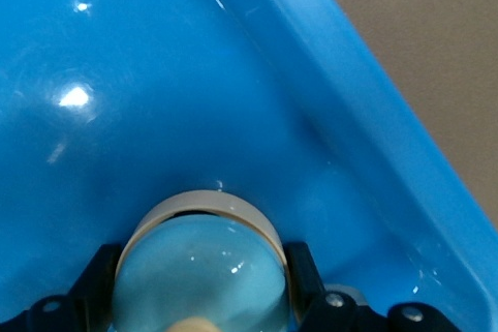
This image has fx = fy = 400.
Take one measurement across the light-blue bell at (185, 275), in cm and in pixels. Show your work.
Actual size ≈ 5.7 cm
Edges: (115, 275), (289, 275)
Apparent size = 289 − 115 = 174 px
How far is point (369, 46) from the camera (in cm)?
13.9
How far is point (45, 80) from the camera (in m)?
0.14
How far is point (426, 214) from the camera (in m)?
0.12
